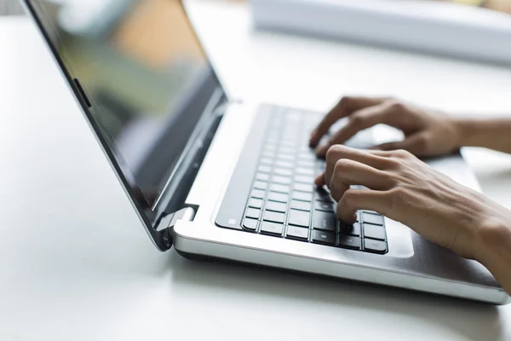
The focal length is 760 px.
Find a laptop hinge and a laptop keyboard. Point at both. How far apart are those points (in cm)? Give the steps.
Laptop hinge: pixel (175, 217), depth ≈ 73.4 cm
Laptop keyboard: pixel (300, 196), depth ≈ 78.5 cm
Offset across the image ≈ 12.5 cm
Depth offset = 78.5 − 73.4 = 5.1 cm
Distance = √(offset across the image² + depth offset²) = √(12.5² + 5.1²) = 13.5 cm
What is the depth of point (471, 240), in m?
0.706
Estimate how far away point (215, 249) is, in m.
0.708
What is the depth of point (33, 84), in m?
1.004
